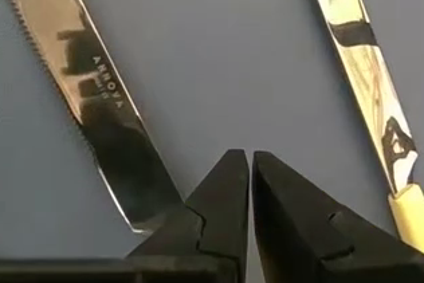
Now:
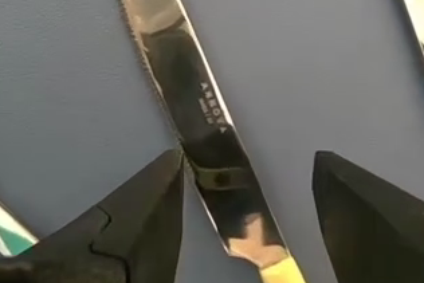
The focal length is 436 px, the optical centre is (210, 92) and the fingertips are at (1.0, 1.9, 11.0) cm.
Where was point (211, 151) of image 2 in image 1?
[107, 126]
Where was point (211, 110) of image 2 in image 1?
[105, 84]
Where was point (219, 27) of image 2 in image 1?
out of view
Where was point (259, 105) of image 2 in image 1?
[158, 77]
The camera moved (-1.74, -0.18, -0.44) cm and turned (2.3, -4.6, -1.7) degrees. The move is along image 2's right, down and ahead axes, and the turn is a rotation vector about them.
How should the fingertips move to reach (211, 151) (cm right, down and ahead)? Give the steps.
Match in image 1: (107, 126)
Lens distortion: small
With the camera's turn undone = (107, 126) rotated by (-2.3, 4.6, 1.7) degrees = (142, 140)
Parallax in x = 142 - 211 = -69 px
Pixels from centre = 142 - 210 = -68 px
Depth = (focal length · move right - pixels from centre · move ahead) / parallax = (436 · (-1.74) - (-68) · (-0.44)) / (-69) = (-758.64 - 29.92) / (-69) = -788.56 / (-69) = 11.4 cm
Right of the camera = (x - centre x) · depth / focal length = (211 - 210) · 11.4 / 436 = 0.0 cm
Down from the camera = (y - centre y) · depth / focal length = (151 - 92) · 11.4 / 436 = 1.5 cm
From the fingertips = (right, down, depth) - fingertips = (0.0, 1.5, 11.4) - (1.0, 1.9, 11.0) = (-1.0, -0.4, 0.4) cm
Is that point where the fingertips would close? maybe
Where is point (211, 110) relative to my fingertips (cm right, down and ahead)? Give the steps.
Match in image 1: (105, 84)
Lens distortion: small
With the camera's turn undone = (105, 84) rotated by (-2.3, 4.6, 1.7) degrees = (141, 99)
Parallax in x = 141 - 211 = -70 px
Pixels from centre = 141 - 210 = -69 px
Depth = (focal length · move right - pixels from centre · move ahead) / parallax = (436 · (-1.74) - (-69) · (-0.44)) / (-70) = (-758.64 - 30.36) / (-70) = -789 / (-70) = 11.3 cm
Right of the camera = (x - centre x) · depth / focal length = (211 - 210) · 11.3 / 436 = 0.0 cm
Down from the camera = (y - centre y) · depth / focal length = (110 - 92) · 11.3 / 436 = 0.5 cm
From the fingertips = (right, down, depth) - fingertips = (0.0, 0.5, 11.3) - (1.0, 1.9, 11.0) = (-1.0, -1.4, 0.3) cm
Is that point where the fingertips would close? maybe
